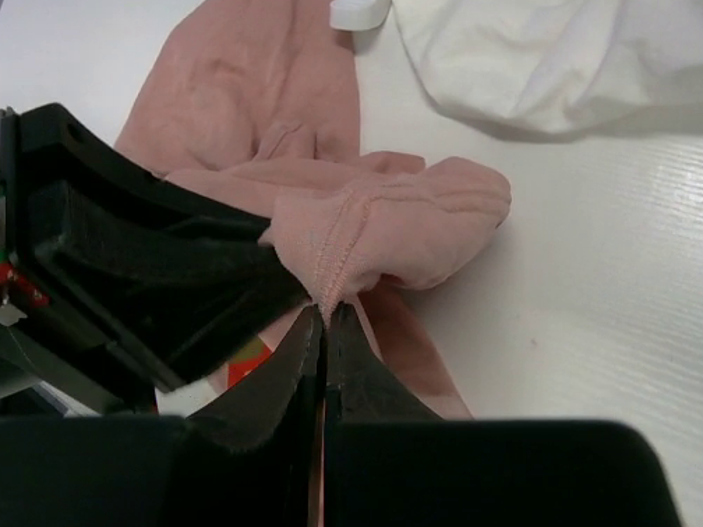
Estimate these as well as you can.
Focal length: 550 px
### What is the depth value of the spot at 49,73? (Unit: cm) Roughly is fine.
From where the picture was taken, the spot at 49,73 is about 56 cm away.

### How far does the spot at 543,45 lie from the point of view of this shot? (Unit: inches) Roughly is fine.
The camera is separated from the spot at 543,45 by 12 in.

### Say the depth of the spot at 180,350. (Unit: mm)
From the lens, the spot at 180,350 is about 204 mm away.

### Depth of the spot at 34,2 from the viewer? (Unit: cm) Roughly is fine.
The spot at 34,2 lies at roughly 60 cm from the camera.

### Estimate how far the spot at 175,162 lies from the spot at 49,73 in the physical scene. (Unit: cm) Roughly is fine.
Straight-line distance, the spot at 49,73 to the spot at 175,162: 28 cm.

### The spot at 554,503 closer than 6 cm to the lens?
Yes.

